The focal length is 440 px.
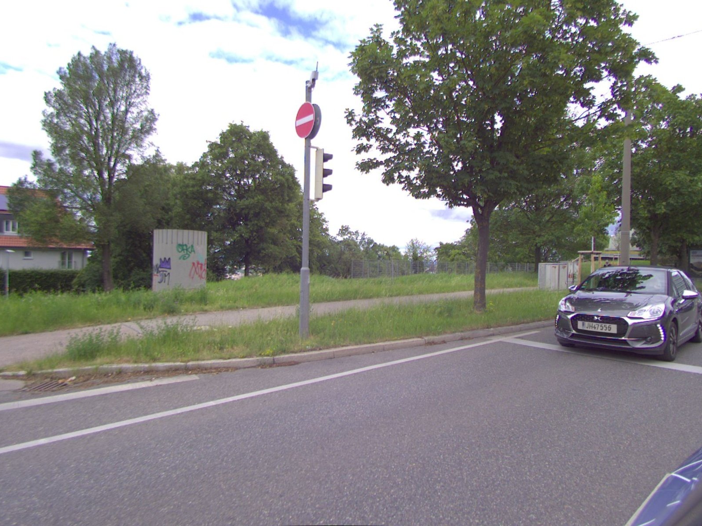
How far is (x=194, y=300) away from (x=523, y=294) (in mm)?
10120

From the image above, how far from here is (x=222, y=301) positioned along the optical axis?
1165 cm

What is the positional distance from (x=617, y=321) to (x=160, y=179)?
46753 mm

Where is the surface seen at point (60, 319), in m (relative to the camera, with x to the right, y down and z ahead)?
(-6.09, 1.14, 8.92)

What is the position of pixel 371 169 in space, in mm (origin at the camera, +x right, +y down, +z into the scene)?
(542, -2420, 11776)

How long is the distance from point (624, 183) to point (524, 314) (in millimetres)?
14398

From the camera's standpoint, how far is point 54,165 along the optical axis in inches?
1340

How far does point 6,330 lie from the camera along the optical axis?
8191 millimetres

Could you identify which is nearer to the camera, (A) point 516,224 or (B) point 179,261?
(B) point 179,261

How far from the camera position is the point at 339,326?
26.2 feet

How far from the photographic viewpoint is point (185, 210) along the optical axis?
3404 cm

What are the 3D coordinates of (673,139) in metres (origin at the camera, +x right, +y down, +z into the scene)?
(17.01, -6.30, 23.56)

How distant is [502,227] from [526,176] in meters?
28.7

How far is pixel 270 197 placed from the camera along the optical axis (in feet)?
115

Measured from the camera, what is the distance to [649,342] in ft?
22.3

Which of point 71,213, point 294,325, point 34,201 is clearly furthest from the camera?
point 34,201

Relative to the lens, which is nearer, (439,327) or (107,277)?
(439,327)

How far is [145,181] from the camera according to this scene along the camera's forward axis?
139 feet

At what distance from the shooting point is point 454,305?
35.4ft

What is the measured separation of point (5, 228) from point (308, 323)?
1942 inches

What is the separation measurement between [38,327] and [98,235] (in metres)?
26.5

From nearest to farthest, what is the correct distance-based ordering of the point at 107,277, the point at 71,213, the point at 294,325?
the point at 294,325 → the point at 71,213 → the point at 107,277
